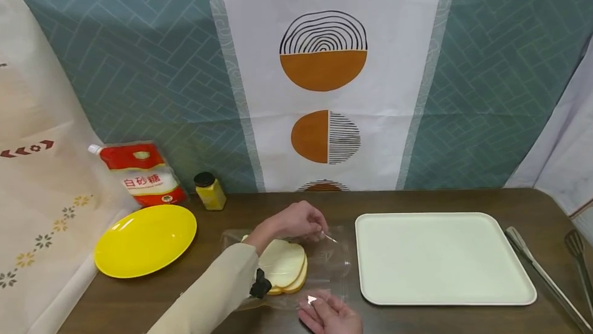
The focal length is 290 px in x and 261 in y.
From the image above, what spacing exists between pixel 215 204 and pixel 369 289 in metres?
0.41

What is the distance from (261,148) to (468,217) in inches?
18.87

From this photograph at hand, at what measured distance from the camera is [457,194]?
697 millimetres

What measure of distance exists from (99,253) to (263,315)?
0.38 m

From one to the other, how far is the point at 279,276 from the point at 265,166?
0.28 metres

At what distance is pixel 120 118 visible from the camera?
1.930 ft

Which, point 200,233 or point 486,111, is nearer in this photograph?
point 486,111

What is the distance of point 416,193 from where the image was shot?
712 millimetres

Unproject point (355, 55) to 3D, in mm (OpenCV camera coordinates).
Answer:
(104, -218, 510)

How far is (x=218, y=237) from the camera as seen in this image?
2.173 ft

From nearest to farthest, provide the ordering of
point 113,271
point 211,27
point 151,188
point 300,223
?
point 211,27
point 300,223
point 113,271
point 151,188

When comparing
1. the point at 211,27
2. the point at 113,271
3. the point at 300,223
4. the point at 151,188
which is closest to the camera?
the point at 211,27

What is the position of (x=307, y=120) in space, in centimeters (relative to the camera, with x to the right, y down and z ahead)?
(2.4, -10.9, 60.9)

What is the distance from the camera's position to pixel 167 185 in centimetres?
68.5

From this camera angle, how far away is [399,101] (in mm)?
551

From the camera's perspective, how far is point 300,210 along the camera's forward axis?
51.8 cm

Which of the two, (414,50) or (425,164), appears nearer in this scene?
(414,50)

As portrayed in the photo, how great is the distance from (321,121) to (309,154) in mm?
92

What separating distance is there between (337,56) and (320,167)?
0.910 ft

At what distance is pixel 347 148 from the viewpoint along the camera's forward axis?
2.098 feet

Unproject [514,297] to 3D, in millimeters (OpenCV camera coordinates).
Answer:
(376, 250, 451)

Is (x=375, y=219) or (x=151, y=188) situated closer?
(x=375, y=219)

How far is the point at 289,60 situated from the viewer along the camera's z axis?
1.677 ft
